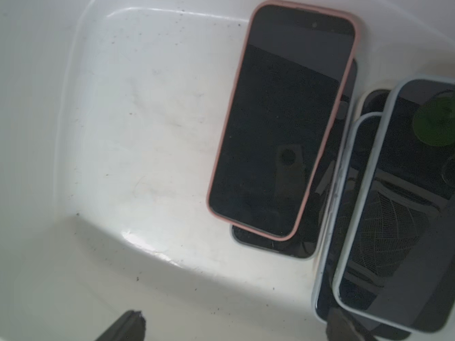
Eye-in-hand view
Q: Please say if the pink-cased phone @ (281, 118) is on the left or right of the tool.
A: right
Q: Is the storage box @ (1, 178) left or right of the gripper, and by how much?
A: left: 16.8 centimeters
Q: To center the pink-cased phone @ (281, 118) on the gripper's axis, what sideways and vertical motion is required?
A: right: 2.8 centimeters, then up: 5.4 centimeters
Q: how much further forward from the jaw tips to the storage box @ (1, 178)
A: about 8.2 centimeters
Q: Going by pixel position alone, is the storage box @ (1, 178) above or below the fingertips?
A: above
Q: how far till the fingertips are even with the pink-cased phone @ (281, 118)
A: about 8.8 centimeters
